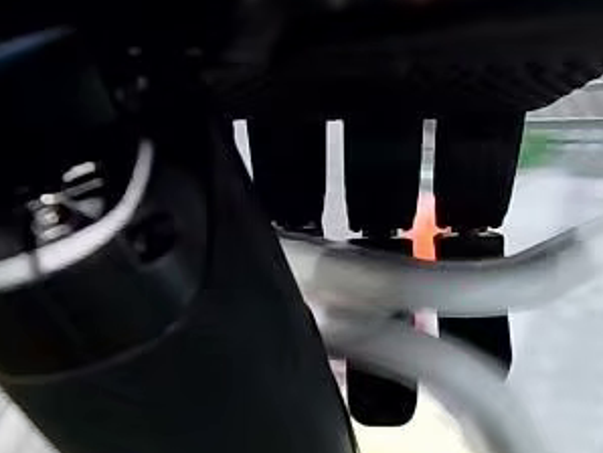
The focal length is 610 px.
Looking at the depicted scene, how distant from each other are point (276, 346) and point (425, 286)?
2.06 inches

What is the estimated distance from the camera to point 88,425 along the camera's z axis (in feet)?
0.200

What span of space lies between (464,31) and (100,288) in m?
0.040

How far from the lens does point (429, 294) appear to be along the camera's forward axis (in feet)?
0.363

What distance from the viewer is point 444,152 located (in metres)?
0.116

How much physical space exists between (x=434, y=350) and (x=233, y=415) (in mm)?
61

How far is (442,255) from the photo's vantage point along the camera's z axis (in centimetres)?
11.9

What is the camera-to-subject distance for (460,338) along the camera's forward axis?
11.8 centimetres

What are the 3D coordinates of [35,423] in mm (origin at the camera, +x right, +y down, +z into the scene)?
(-27, 20, 63)

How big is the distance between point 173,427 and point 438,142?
7.2cm

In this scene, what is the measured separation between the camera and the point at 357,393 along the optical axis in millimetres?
121

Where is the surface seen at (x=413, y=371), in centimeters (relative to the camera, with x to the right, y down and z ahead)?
(2.2, 2.8, 11.6)

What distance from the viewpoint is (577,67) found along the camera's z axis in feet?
0.213

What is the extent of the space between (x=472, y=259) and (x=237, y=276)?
6.8 centimetres

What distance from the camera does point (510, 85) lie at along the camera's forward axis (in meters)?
0.072

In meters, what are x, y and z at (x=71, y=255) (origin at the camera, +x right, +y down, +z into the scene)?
(-0.020, 0.003, 0.054)

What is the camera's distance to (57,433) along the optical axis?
63 millimetres

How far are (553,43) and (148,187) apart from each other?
4.0 centimetres
